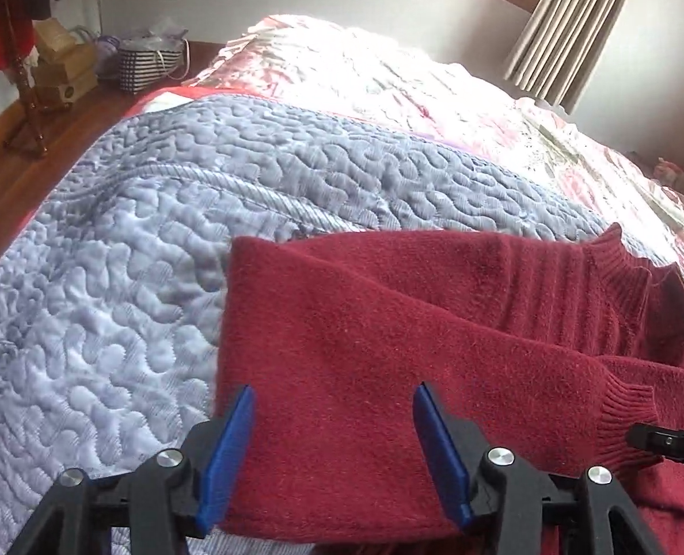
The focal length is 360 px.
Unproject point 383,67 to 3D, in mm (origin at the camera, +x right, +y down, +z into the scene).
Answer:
(112, -566, 821)

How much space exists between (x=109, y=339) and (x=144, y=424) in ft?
0.209

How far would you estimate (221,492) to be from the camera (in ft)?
0.244

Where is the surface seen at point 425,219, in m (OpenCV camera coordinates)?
(0.064, -0.045, 0.265)

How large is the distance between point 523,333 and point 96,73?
7.432 ft

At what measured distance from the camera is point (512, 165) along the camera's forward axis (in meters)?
0.711

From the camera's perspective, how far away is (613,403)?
5.84 inches

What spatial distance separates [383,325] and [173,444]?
120 mm

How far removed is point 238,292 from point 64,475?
122mm

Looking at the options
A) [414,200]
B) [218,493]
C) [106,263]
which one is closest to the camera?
[218,493]

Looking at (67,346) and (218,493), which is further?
(67,346)

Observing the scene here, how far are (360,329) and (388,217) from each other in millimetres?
120

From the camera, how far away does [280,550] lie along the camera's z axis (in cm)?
12.9

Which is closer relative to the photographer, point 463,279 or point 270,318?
point 270,318

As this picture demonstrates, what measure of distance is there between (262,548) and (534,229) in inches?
11.73

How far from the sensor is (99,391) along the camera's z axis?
0.162 metres

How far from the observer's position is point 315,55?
2.581ft

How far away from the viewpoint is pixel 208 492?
6.6 centimetres

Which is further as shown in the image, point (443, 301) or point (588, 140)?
point (588, 140)

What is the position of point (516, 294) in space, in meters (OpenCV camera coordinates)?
(0.118, 0.010, 0.218)

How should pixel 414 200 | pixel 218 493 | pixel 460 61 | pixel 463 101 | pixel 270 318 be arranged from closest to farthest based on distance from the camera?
1. pixel 218 493
2. pixel 270 318
3. pixel 414 200
4. pixel 463 101
5. pixel 460 61

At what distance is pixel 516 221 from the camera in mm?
268

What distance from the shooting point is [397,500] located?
12.3 centimetres
